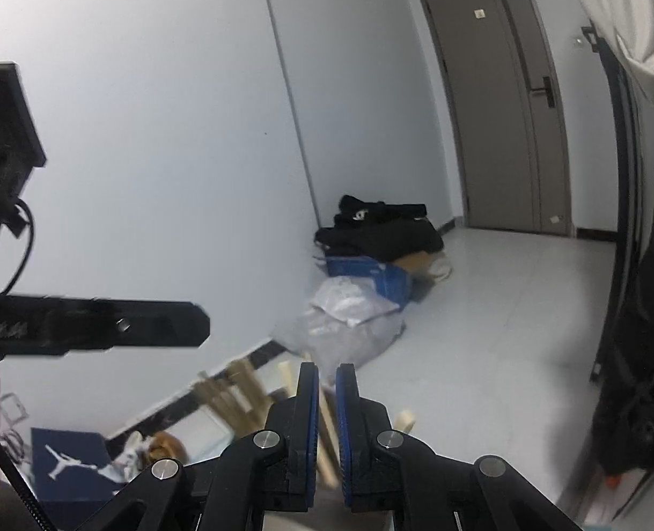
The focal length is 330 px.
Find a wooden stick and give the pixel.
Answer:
(324, 462)

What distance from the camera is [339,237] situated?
129.3cm

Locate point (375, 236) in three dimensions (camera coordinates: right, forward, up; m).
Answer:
(0.181, 1.235, 0.111)

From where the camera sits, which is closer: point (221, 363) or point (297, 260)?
point (221, 363)

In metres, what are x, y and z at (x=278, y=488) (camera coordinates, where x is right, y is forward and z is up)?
(-0.011, 0.062, -0.051)

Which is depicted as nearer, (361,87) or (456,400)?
(456,400)

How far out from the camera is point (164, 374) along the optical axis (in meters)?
0.98

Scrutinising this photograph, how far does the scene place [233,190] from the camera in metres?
1.11

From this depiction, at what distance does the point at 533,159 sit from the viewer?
186.2 centimetres

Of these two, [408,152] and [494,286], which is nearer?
[494,286]

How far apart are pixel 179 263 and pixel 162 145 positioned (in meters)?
0.39

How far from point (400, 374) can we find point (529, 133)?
1854 mm

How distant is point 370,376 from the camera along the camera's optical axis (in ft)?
3.48

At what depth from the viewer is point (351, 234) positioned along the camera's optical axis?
1257 millimetres

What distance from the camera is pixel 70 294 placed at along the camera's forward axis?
743mm

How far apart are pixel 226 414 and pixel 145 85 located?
3.494 feet

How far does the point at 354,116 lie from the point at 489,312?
1119 mm

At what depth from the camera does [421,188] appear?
2048 millimetres
